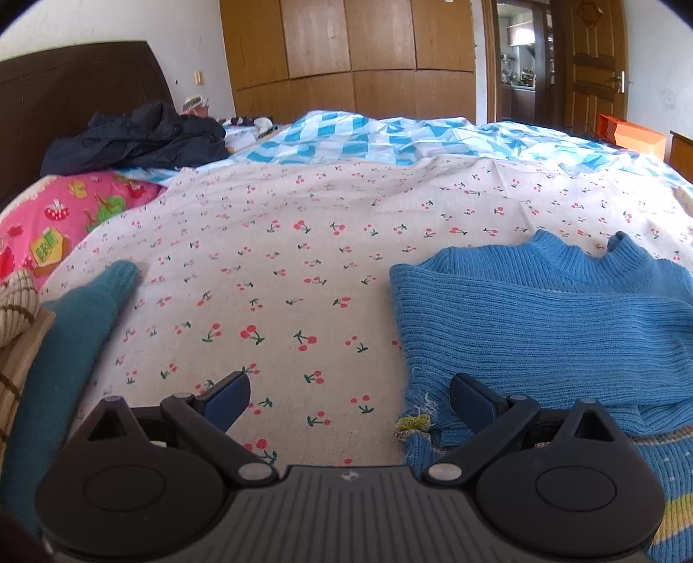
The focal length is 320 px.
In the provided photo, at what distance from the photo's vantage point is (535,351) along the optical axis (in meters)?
0.155

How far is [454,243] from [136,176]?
0.636 metres

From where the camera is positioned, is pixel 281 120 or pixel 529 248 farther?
pixel 281 120

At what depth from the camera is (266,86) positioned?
1806 millimetres

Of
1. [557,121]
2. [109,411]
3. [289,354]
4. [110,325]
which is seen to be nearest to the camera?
[109,411]

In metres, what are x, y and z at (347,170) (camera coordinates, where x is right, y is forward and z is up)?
(-0.002, 0.491, 0.208)

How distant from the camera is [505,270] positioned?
23.0 centimetres

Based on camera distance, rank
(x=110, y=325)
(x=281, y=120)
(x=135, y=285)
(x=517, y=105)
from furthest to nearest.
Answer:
(x=517, y=105) > (x=281, y=120) > (x=135, y=285) > (x=110, y=325)

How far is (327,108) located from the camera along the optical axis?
1.894m

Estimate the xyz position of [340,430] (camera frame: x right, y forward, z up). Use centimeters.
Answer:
(-0.4, 15.2, -6.5)

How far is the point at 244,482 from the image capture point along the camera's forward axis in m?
0.056

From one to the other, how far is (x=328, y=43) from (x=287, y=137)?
52.10 inches

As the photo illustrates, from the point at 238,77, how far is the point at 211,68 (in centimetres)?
27.6

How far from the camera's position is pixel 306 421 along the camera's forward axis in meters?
0.158

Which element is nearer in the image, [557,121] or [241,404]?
[241,404]

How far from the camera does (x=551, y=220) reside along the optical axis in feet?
1.024

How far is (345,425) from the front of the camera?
155 millimetres

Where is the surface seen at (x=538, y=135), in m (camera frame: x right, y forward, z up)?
(0.599, 0.793, 0.522)

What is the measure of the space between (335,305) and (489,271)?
0.120m

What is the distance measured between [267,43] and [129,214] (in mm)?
1995

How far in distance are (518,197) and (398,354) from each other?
0.300 meters

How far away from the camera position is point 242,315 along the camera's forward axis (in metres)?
0.225

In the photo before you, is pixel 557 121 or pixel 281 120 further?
pixel 557 121
